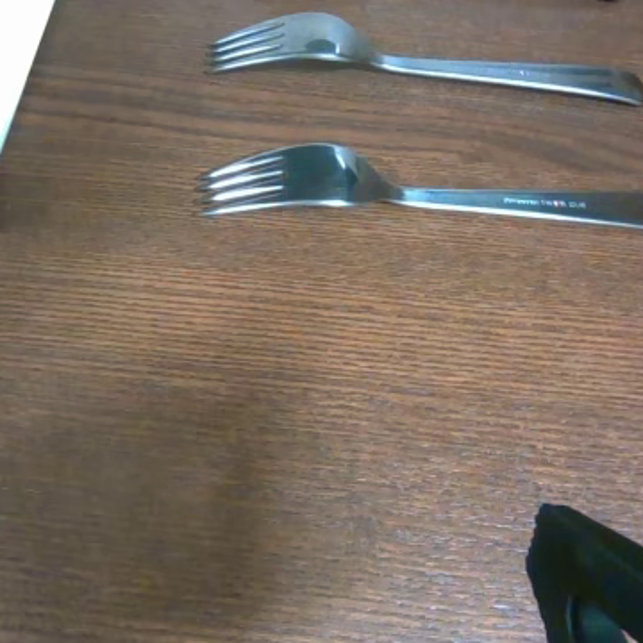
- Were the handle at [604, 83] dragged directly away from the gripper, would it drift right or left in this view?
- right
- Seen from in front of a backlit sign showing this photo, does the thin metal utensil at [302, 36] appear to the left or right of the handle at [604, 83]?
- left
